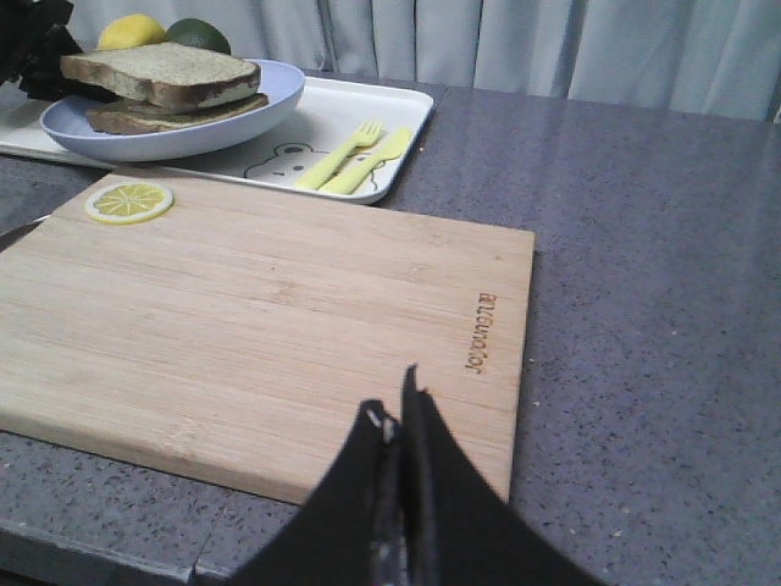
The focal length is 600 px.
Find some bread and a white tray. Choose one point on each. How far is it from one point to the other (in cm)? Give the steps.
Bread: at (175, 76), depth ~ 49.4 cm
White tray: at (332, 106), depth ~ 66.1 cm
Gap in the image plane ~ 11.6 cm
Depth gap = 66.1 - 49.4 = 16.7 cm
Distance = sqrt(gap in the image plane**2 + depth gap**2) = sqrt(11.6**2 + 16.7**2) = 20.3 cm
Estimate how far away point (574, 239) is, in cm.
45.7
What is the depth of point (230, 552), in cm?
24.5
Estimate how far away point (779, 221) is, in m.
0.494
